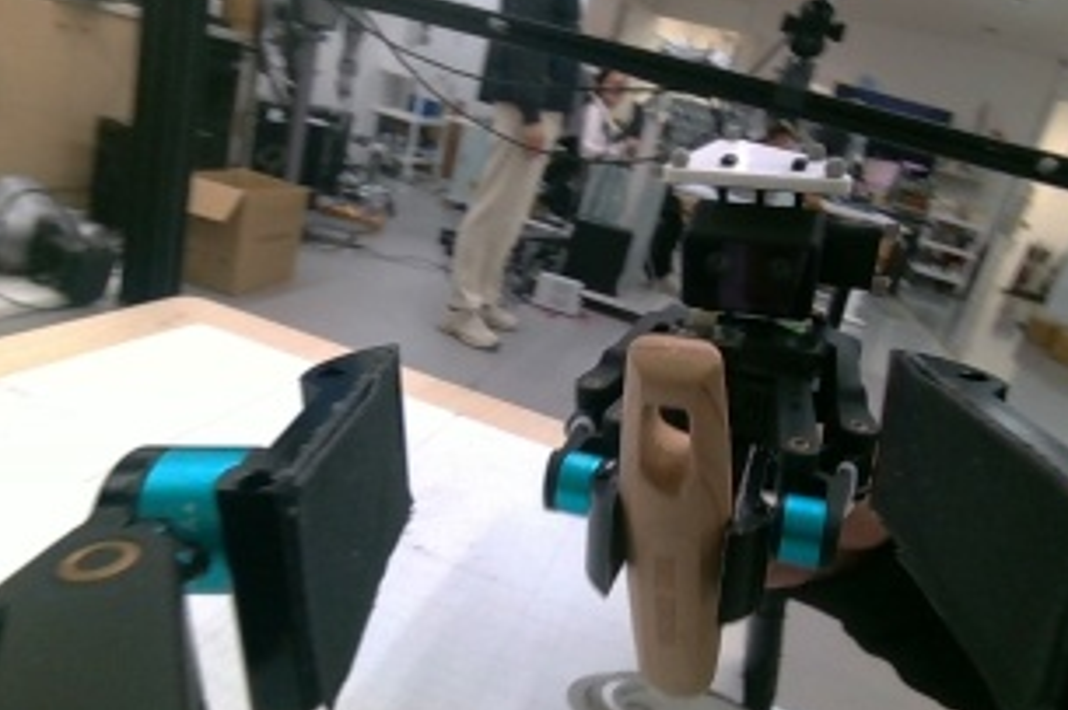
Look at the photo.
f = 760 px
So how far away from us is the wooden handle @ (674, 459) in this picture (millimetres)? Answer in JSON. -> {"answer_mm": 134}
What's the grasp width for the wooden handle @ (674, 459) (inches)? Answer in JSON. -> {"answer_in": 0.8}
